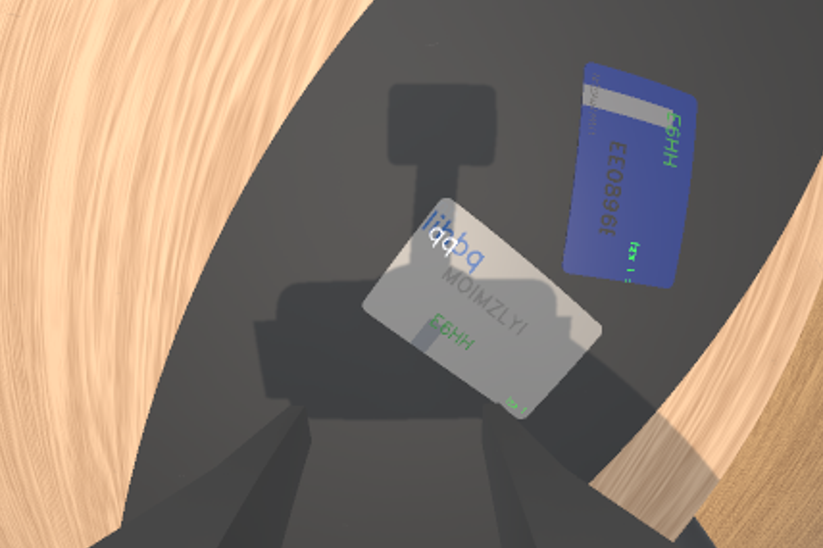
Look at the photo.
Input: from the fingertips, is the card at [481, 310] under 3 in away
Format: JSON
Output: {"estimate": true}
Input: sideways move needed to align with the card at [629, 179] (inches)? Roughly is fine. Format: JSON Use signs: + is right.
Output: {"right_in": 4}
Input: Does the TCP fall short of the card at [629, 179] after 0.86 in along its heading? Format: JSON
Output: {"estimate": true}
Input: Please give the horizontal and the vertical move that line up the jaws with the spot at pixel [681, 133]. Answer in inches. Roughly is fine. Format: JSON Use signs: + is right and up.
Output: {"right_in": 5, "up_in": 4}
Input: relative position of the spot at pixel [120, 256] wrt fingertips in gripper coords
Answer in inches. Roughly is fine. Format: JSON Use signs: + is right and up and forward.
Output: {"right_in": -5, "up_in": 2, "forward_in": 1}
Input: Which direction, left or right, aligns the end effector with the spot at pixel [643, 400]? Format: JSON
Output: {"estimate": "right"}
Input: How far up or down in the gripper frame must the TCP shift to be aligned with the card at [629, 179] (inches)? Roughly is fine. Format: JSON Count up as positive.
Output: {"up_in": 3}
